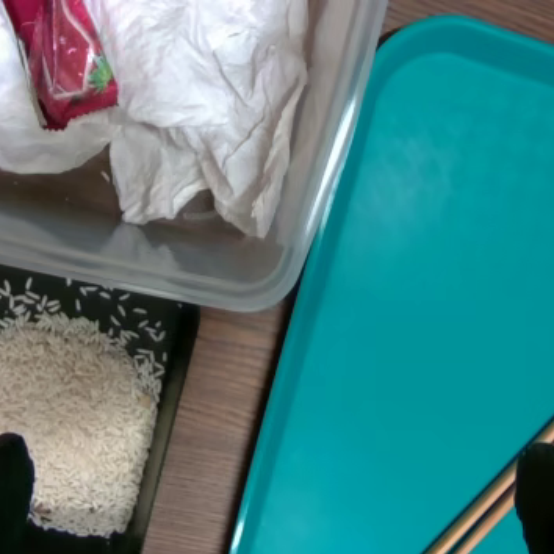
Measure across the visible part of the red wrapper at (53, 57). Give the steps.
True size ≈ 3.2 cm
Edge pixels: (27, 66), (99, 43)
Apparent size = sqrt((99 - 27)^2 + (66 - 43)^2) = 76 px
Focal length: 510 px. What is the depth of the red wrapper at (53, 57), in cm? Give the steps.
Depth = focal length * true size / apparent size = 510 * 3.2 / 76 = 21.5 cm
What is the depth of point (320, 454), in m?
0.304
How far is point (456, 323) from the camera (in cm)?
29.6
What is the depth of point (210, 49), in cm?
23.0
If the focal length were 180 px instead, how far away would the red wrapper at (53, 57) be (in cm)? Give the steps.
Depth = focal length * true size / apparent size = 180 * 3.2 / 76 = 7.6 cm
